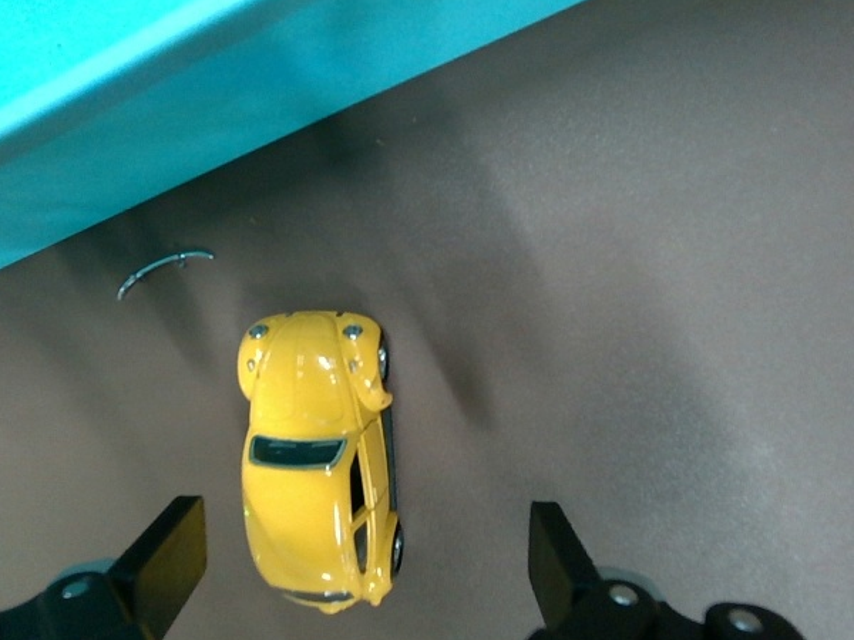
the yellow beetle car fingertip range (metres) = 0.027
